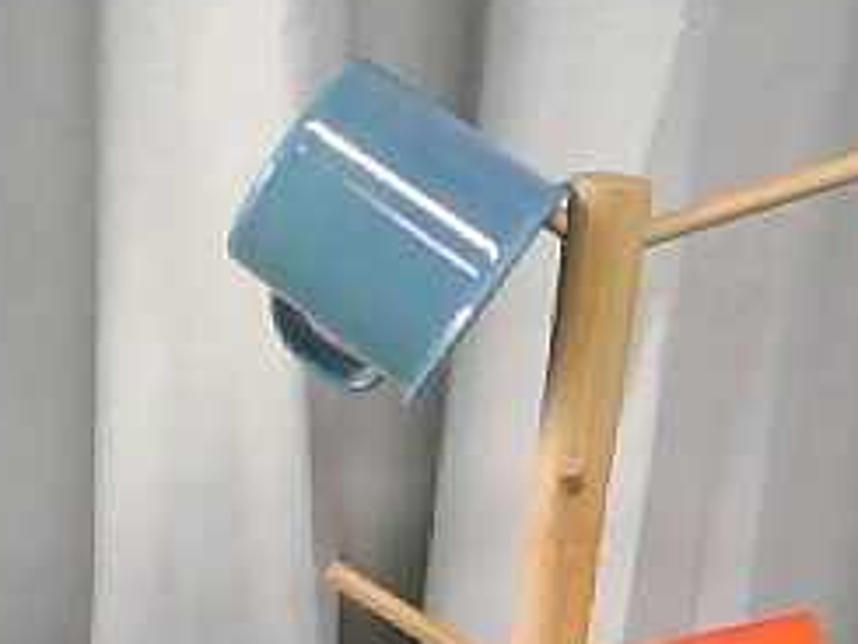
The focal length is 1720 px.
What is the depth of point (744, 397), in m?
0.628
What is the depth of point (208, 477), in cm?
66.1
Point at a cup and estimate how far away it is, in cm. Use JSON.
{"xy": [390, 218], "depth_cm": 44.2}
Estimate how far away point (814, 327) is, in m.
0.627
